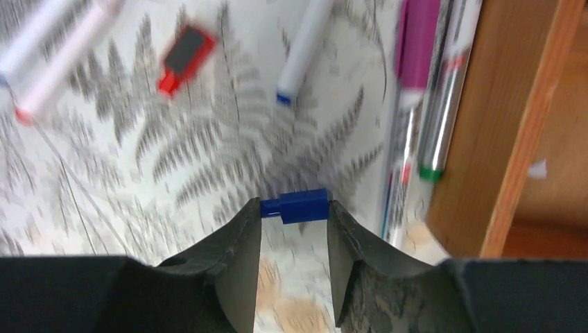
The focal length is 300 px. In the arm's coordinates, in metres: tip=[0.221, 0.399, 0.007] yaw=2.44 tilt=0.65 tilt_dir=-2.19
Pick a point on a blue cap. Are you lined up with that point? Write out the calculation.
Blue cap: at (301, 206)
Where the gripper would land if lowered straight down: (294, 205)
Gap right in the picture ≈ 0.003 m
Gap up in the picture ≈ 0.003 m
Picture right, in the arm's axes = (cos(yaw), sin(yaw)) = (cos(2.44), sin(2.44)) = (-0.764, 0.645)
Picture up, in the arm's axes = (-sin(yaw), cos(yaw)) = (-0.645, -0.764)
Move = gap right * picture right + gap up * picture up = 0.003 * (-0.764, 0.645) + 0.003 * (-0.645, -0.764) = (-0.004, 0.000) m
New position = tip + move = (0.221, 0.399) + (-0.004, 0.000) = (0.217, 0.399) m
Length of the move = sqrt((-0.004)^2 + 0.000^2) = 0.004 m
Lined up (within 0.02 m)? 0.004 < 0.02, so yes
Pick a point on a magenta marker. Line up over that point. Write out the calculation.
Magenta marker: at (411, 66)
Where the gripper would land if lowered straight down: (294, 205)
Gap right in the picture ≈ 0.049 m
Gap up in the picture ≈ 0.065 m
Picture right, in the arm's axes = (cos(yaw), sin(yaw)) = (cos(2.44), sin(2.44)) = (-0.764, 0.645)
Picture up, in the arm's axes = (-sin(yaw), cos(yaw)) = (-0.645, -0.764)
Move = gap right * picture right + gap up * picture up = 0.049 * (-0.764, 0.645) + 0.065 * (-0.645, -0.764) = (-0.079, -0.018) m
New position = tip + move = (0.221, 0.399) + (-0.079, -0.018) = (0.142, 0.381) m
Length of the move = sqrt((-0.079)^2 + (-0.018)^2) = 0.081 m
Lined up to begin with (within 0.02 m)? 0.081 >= 0.02, so no
